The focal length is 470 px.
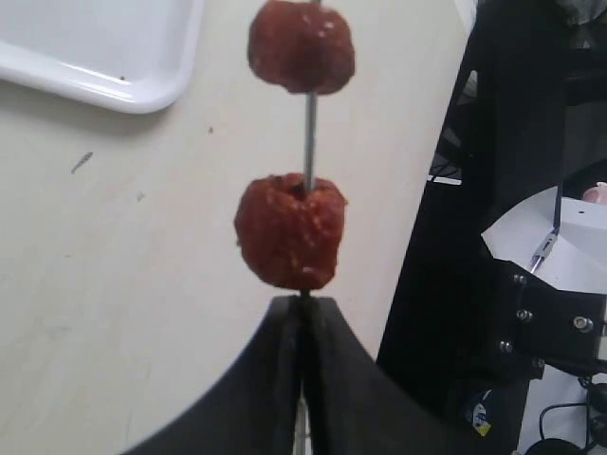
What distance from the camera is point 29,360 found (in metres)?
0.214

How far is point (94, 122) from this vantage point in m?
0.234

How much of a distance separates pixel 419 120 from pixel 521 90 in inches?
5.77

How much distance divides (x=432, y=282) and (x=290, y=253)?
0.344 meters

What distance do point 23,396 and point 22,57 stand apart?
0.506ft

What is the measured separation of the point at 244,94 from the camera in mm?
278

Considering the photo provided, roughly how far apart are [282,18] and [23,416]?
8.44 inches

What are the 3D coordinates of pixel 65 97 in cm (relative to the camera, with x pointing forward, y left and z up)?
(22.5, 11.2, 5.2)

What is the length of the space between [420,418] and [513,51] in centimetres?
41.6

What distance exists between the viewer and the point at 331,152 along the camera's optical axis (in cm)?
30.8

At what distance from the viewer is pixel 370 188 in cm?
32.4

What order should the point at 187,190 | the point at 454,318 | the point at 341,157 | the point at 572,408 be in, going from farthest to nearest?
the point at 572,408, the point at 454,318, the point at 341,157, the point at 187,190

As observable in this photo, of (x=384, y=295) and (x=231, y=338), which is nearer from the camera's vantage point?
(x=231, y=338)

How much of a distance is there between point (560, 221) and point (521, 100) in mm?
191

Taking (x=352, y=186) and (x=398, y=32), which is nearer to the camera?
(x=352, y=186)

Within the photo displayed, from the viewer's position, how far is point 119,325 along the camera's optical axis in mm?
234

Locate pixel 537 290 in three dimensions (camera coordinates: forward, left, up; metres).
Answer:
(0.347, -0.174, -0.062)

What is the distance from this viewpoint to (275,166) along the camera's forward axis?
0.286m

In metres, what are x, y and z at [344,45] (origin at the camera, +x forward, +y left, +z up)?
(0.095, -0.009, 0.032)

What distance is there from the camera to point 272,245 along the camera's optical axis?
100 mm

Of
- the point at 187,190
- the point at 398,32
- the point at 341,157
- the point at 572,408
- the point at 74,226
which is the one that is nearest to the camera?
the point at 74,226

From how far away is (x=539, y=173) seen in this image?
0.505 metres

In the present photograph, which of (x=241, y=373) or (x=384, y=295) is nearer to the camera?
(x=241, y=373)
